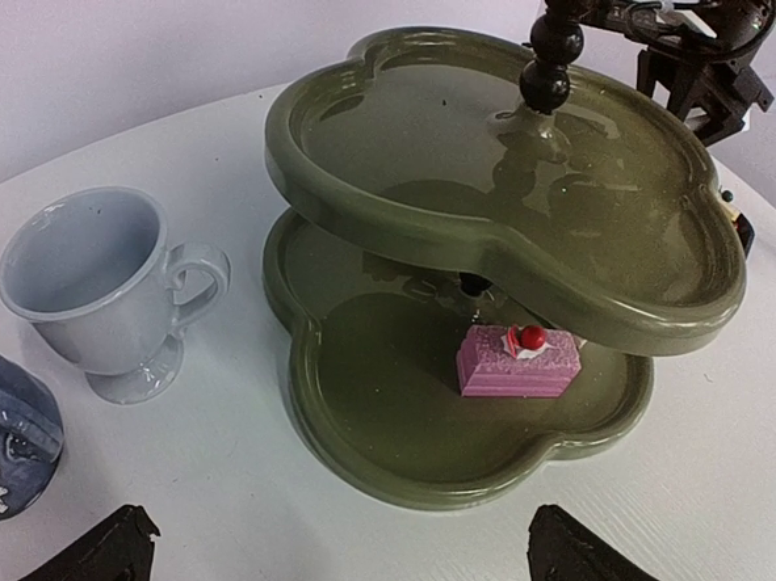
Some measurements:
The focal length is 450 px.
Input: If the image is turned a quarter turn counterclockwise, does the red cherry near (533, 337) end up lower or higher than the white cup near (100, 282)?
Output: higher
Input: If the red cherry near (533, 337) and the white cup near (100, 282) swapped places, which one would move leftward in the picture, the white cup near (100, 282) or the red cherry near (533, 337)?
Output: the red cherry
